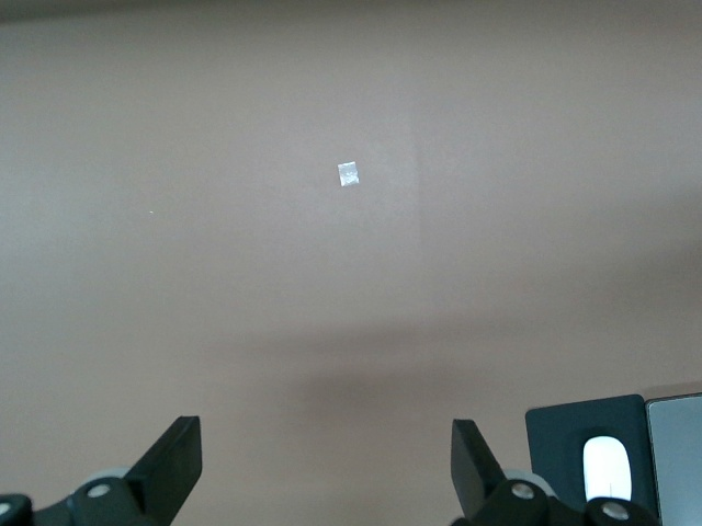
How far from the camera would you say the white mouse at (607, 472) is in centimeters? -> About 56.9 cm.
Estimate depth: the point at (433, 64). I need it in centimeters. -> About 55.4 cm.
What's the distance from my viewpoint to the point at (434, 217) in centimeters? -> About 57.3 cm.
How far into the scene is the point at (485, 262), counting from the camera in centimeters? -> About 57.4 cm.
Give me the range from the camera to the point at (172, 161). I need it in centimeters. -> About 58.1 cm.
